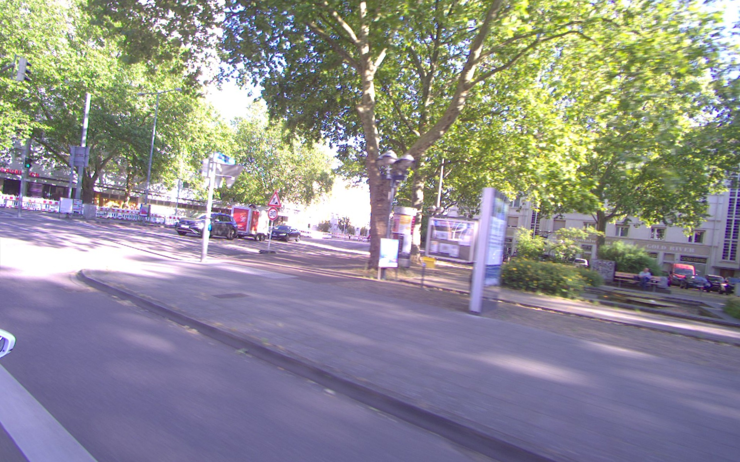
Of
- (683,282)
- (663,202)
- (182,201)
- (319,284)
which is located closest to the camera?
(319,284)

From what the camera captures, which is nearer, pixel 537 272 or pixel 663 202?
pixel 537 272

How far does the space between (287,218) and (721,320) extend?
62814mm

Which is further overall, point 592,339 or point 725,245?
point 725,245

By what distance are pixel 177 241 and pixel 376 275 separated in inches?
443

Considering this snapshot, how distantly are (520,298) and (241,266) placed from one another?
814cm

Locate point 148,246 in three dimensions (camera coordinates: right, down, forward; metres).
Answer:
(-8.43, 0.21, 14.37)

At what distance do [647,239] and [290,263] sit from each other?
171 feet

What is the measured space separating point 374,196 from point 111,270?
8809mm

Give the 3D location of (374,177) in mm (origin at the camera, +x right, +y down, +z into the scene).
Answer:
(115, -2354, 14599)

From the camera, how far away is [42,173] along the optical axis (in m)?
46.5

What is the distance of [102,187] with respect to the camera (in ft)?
170

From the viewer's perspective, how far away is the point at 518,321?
714 cm

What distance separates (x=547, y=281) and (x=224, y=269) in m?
9.79

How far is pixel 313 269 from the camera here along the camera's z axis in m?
13.5

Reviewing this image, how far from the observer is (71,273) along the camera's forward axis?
7.78 metres

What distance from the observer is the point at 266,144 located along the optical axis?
2224 inches

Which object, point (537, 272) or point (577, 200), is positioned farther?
point (577, 200)

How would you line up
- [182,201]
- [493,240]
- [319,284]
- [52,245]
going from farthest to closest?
[182,201], [52,245], [319,284], [493,240]

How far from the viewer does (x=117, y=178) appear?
5307 centimetres

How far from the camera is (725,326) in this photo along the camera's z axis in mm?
9790

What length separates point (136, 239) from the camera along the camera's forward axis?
1648 centimetres

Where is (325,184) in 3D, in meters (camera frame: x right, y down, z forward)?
(-6.75, -7.97, 55.58)
